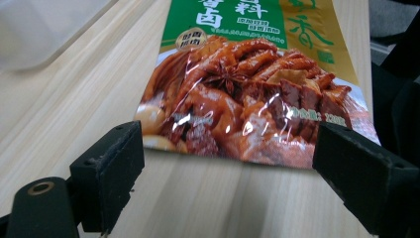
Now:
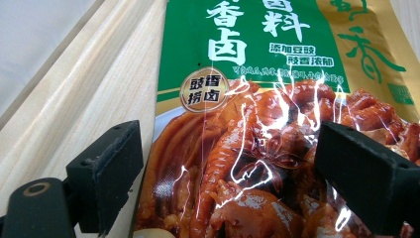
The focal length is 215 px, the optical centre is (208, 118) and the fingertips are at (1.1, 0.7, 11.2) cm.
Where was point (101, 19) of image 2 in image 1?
out of view
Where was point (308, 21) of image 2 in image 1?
[267, 8]
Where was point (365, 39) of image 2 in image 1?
[307, 23]
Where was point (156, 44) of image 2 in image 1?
[164, 15]
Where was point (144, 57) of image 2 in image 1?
[155, 22]
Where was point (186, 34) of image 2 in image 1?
[184, 9]
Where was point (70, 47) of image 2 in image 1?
[107, 13]
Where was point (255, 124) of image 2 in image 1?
[221, 58]
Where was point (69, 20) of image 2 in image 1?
out of view
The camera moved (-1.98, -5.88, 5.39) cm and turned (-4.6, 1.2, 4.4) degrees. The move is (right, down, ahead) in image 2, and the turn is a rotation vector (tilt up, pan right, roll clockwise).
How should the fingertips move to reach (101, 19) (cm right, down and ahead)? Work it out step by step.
Match in image 1: out of view, so can't triangulate
Depth ≈ 13.5 cm
Right of the camera = (x - centre x) · depth / focal length = (101 - 208) · 13.5 / 215 = -6.7 cm
Down from the camera = (y - centre y) · depth / focal length = (19 - 118) · 13.5 / 215 = -6.2 cm
From the fingertips = (right, down, depth) - fingertips = (-6.7, -6.2, 13.5) - (1.1, 0.7, 11.2) = (-7.8, -6.9, 2.3) cm
Would closing now pinch that exact spot? no
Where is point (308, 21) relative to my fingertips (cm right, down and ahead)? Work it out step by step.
Match in image 1: (267, 8)
Lens distortion: small
Without the rotation = (267, 8) rotated by (4.6, -1.2, -4.4) degrees = (255, -18)
Parallax in x = 255 - 308 = -53 px
Pixels from centre = 255 - 208 = 47 px
Depth = (focal length · move right - pixels from centre · move ahead) / parallax = (215 · (-1.98) - 47 · 5.39) / (-53) = (-425.7 - 253.33) / (-53) = -679.03 / (-53) = 12.8 cm
Right of the camera = (x - centre x) · depth / focal length = (308 - 208) · 12.8 / 215 = 6.0 cm
Down from the camera = (y - centre y) · depth / focal length = (21 - 118) · 12.8 / 215 = -5.8 cm
From the fingertips = (right, down, depth) - fingertips = (6.0, -5.8, 12.8) - (1.1, 0.7, 11.2) = (4.9, -6.5, 1.6) cm
Would closing now pinch that exact spot? no
